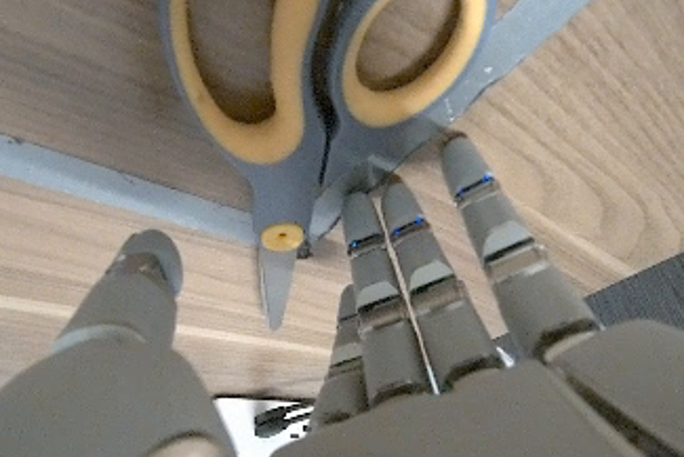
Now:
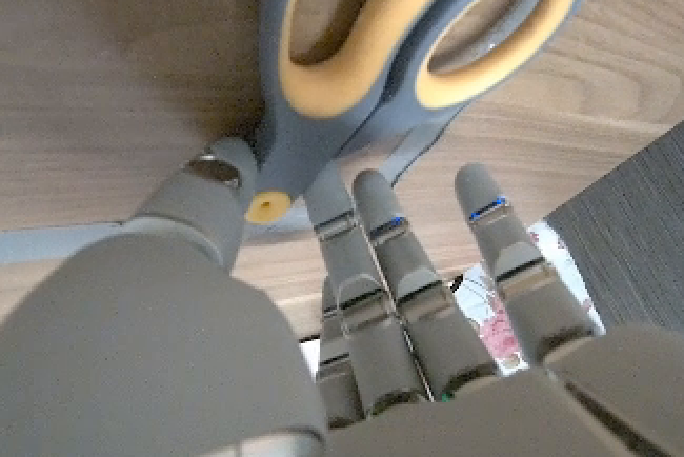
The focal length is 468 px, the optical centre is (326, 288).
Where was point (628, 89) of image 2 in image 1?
[590, 202]
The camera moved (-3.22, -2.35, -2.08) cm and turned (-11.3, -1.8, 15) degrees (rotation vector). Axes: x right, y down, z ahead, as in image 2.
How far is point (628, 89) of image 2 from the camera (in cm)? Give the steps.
Match in image 1: (590, 202)
Lens distortion: small, but non-square pixels can throw off triangulation
Depth by eye ≈ 22.3 cm
